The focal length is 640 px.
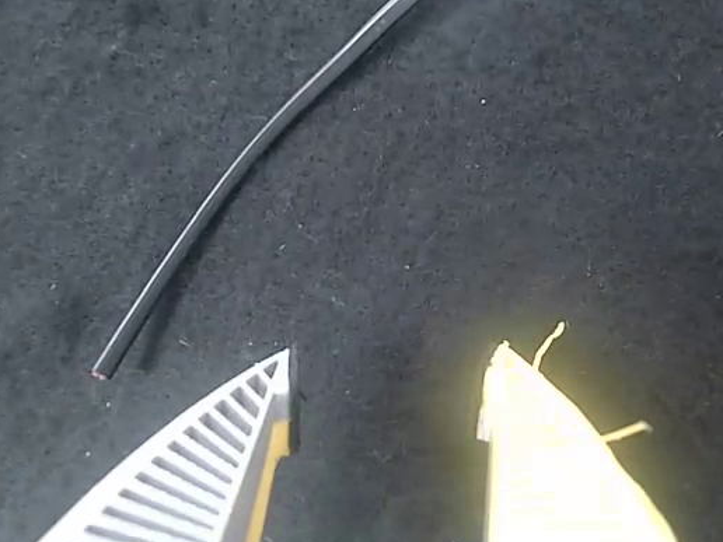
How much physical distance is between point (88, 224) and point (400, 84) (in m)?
0.090

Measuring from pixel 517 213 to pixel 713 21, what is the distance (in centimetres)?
7.8

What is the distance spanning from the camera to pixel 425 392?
155mm

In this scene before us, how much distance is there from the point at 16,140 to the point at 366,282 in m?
0.102

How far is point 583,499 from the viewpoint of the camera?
87 millimetres

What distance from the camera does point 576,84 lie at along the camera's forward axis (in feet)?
0.564

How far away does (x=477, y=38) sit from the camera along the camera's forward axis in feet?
0.575

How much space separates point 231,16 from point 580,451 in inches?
5.67

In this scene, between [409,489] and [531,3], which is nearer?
[409,489]

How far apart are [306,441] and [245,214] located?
6.0cm

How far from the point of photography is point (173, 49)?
0.578 ft

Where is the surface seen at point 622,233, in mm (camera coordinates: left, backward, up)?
(-66, -163, 10)

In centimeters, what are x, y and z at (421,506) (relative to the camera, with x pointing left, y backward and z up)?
(-1.4, -15.0, -5.5)

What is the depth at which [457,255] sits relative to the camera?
0.162 m

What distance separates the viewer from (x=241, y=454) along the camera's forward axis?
0.099 m

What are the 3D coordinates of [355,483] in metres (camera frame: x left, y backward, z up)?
(0.002, -0.151, -0.051)

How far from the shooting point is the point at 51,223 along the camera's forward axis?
0.167 meters

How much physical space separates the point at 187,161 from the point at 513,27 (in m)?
0.096

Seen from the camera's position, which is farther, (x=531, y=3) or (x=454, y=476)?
(x=531, y=3)

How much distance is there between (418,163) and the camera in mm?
168
